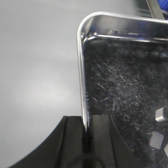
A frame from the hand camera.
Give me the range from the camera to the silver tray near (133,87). about 179 millimeters
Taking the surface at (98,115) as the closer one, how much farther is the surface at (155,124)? about 70 millimeters
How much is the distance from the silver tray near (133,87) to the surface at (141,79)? about 17 millimeters
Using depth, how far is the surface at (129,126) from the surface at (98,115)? about 71 millimeters
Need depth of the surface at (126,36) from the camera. about 204 millimeters
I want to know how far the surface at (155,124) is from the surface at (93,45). about 103 millimeters
